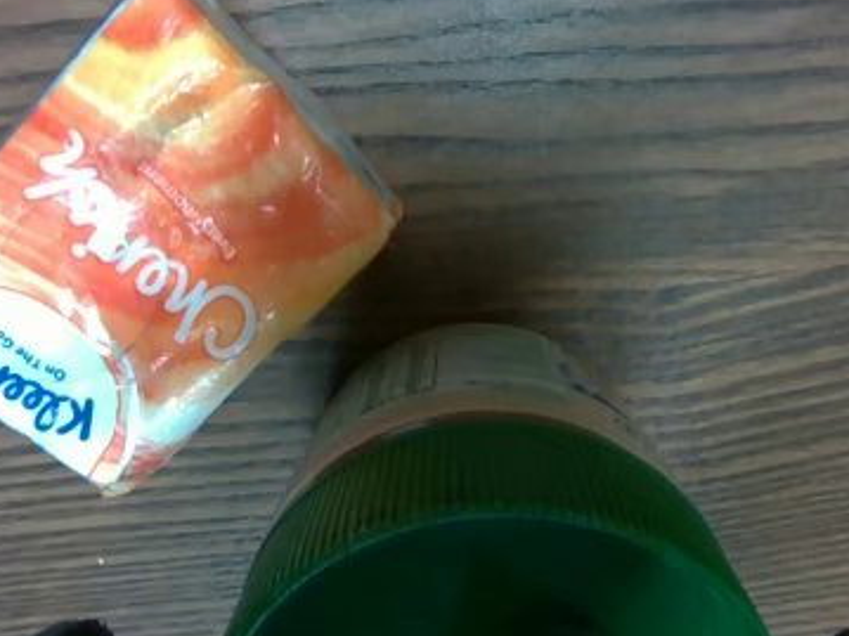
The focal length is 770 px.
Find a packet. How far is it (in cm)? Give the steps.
Position in the image: (173, 213)
Edges: (12, 137), (263, 353)
Size in the image = √((263 − 12)² + (353 − 137)²) = 331 px
True size ≈ 5.0 cm
Distance = focal length × true size ÷ size in the image = 770 × 5.0 ÷ 331 = 11.6 cm
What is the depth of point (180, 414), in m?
0.131
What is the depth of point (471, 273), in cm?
15.1
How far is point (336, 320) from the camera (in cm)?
15.3
